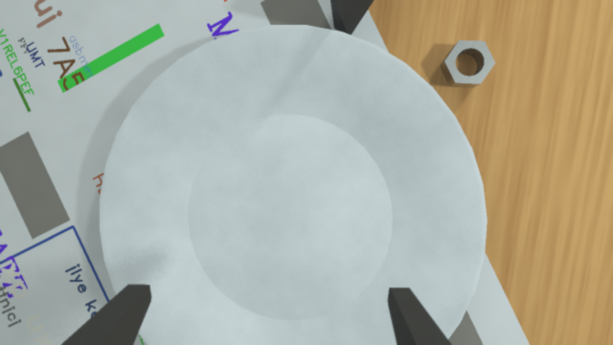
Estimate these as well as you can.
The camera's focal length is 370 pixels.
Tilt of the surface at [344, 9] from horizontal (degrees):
79°
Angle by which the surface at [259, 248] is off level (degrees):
0°
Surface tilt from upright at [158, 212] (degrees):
68°
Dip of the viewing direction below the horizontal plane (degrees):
83°
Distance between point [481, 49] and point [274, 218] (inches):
6.6in
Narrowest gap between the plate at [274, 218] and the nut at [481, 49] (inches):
0.8in
